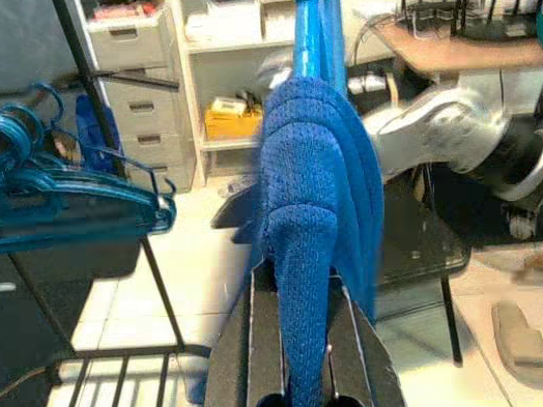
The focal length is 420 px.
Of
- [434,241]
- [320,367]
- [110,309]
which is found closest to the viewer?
[320,367]

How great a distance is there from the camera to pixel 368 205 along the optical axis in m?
0.135

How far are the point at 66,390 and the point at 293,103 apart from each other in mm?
1207

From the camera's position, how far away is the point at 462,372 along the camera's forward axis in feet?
3.512

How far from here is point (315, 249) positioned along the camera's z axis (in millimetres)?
80

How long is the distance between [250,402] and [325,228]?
0.035 m

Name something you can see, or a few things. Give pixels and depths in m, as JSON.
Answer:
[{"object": "cloth", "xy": [309, 176], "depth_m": 0.090}]

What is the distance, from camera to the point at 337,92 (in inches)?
4.28

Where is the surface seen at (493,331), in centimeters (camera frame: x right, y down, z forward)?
(61.5, 35.6, 117.5)

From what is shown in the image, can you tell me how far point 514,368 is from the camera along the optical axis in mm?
1062

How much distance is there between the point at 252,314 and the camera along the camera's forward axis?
75 millimetres

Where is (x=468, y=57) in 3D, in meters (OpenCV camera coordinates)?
(0.456, -0.339, 1.000)

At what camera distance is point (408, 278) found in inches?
34.43

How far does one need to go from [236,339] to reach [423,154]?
306mm

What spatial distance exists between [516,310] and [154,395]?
3.372ft

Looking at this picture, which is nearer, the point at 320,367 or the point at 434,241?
the point at 320,367

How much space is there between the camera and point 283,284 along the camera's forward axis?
0.078m

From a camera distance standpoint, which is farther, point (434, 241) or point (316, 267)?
point (434, 241)
